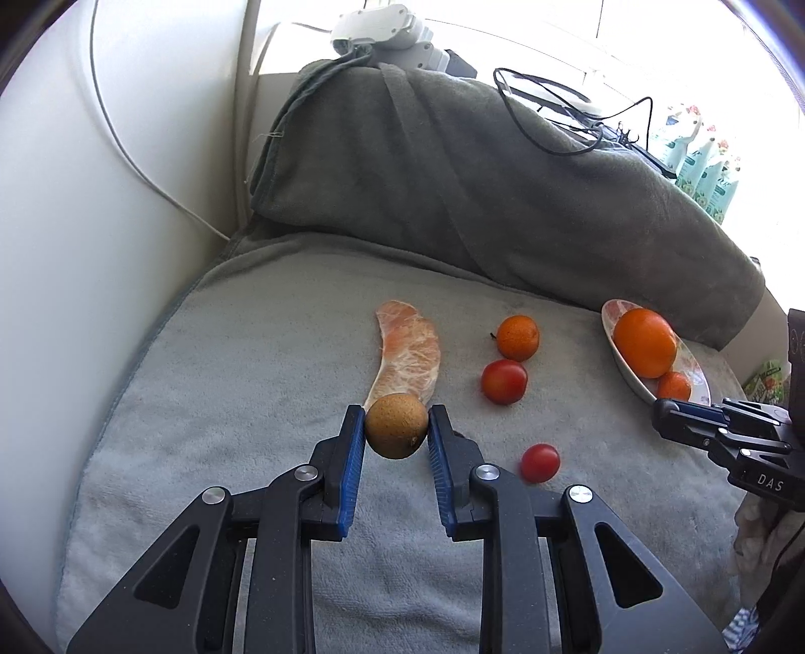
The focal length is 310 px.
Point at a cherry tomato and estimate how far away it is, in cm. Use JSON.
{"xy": [504, 380], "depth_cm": 19.6}
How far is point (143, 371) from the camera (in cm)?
16.6
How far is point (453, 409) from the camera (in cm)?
19.8
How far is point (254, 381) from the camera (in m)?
0.184
